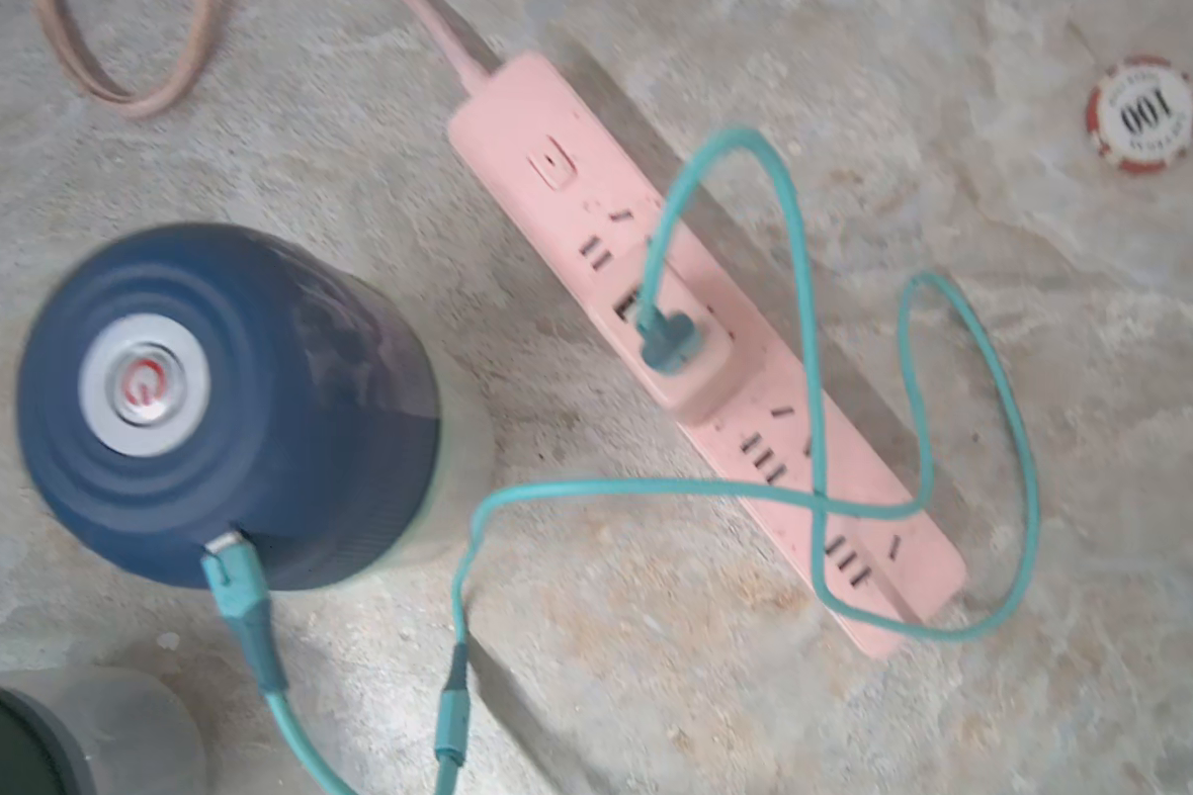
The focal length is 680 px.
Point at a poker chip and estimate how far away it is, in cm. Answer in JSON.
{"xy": [1146, 104], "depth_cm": 25.7}
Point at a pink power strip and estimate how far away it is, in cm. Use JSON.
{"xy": [539, 151], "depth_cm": 24.0}
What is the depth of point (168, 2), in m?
0.286
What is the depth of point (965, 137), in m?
0.263
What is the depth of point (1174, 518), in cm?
24.9
